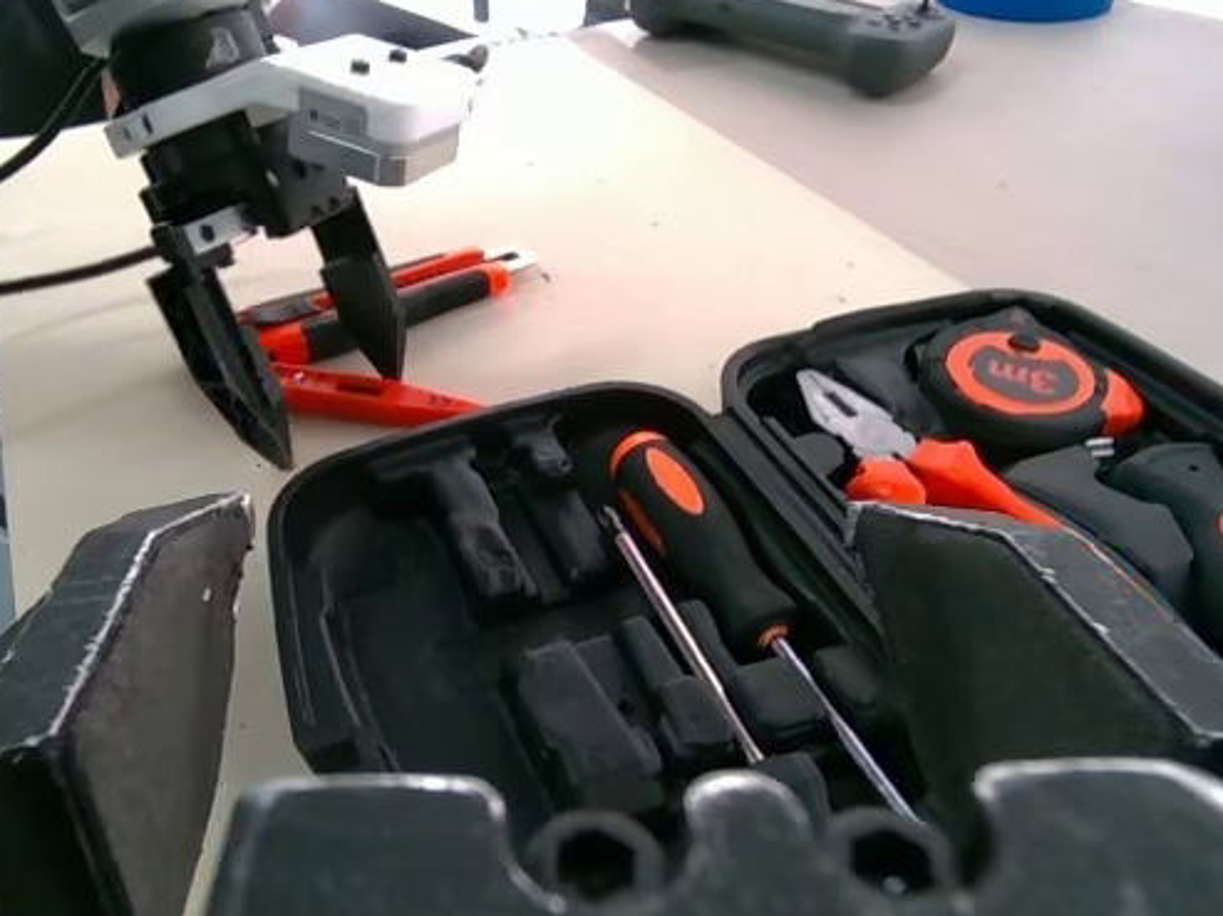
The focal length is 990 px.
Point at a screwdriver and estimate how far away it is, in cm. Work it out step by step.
Location: (673, 502)
Opposite edges: (740, 650), (795, 608)
Apparent span = √((795 − 740)² + (650 − 608)²) = 69 px
Actual span ≈ 1.8 cm
Depth = focal length × actual span / apparent span = 990 × 1.8 / 69 = 25.8 cm
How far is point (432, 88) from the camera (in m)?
0.276
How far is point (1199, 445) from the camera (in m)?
0.287
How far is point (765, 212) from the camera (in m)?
0.494
